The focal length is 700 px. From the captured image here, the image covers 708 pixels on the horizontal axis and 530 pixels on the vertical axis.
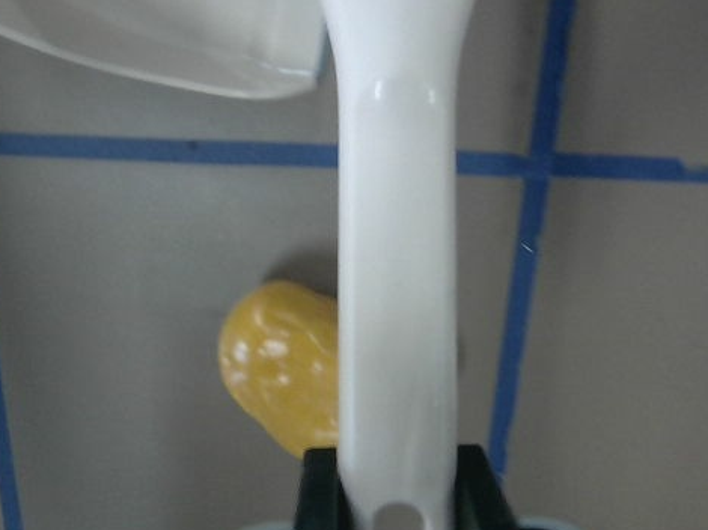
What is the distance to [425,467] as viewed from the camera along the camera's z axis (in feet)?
0.45

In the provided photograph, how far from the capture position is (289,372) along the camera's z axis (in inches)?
10.50

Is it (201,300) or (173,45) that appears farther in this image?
(201,300)

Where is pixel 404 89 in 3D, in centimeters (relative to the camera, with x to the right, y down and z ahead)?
(0.9, -3.3, 12.9)

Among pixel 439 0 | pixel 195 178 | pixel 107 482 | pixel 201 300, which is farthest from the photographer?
pixel 107 482

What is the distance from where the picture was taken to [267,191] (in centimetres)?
28.8

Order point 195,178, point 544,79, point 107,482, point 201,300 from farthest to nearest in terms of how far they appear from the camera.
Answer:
1. point 107,482
2. point 201,300
3. point 195,178
4. point 544,79

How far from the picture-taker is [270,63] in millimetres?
268

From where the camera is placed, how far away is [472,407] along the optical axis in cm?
31.8

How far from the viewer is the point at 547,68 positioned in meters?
0.26

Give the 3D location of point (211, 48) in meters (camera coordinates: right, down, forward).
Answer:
(-0.055, -0.084, 0.267)

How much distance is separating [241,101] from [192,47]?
0.03 m

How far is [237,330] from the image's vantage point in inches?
10.64

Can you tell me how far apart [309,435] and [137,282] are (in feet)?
0.34

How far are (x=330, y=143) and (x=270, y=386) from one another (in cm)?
9.8

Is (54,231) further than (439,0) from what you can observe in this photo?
Yes

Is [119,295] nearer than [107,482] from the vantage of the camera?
Yes

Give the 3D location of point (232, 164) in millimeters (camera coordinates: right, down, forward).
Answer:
(-50, -41, 285)

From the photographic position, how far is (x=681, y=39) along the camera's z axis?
255mm

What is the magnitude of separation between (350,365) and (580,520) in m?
0.25

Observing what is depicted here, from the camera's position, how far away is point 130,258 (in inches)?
11.94

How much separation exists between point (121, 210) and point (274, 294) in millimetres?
80
